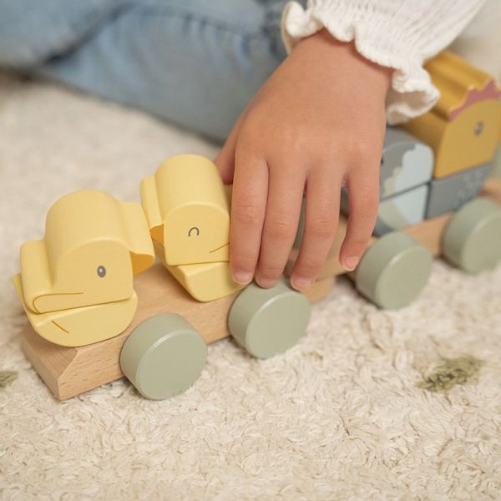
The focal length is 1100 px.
[request] how far away is the wooden block seen at (106, 352) from the yellow block seen at (85, 269)
Use mm.
[reply] ~41 millimetres
[request] depth of the yellow block seen at (85, 269)
Use mm.
[reply] ~440 millimetres
[request] What gripper opening do I need for the wooden block seen at (106, 352) in mm?
[reply] ~41 millimetres
[request] What's the actual width across the yellow block seen at (85, 269) in mm?
[reply] ~49 millimetres
[request] What distance is the wooden block seen at (106, 352) from the camera at in mm?
[reply] ~461 millimetres
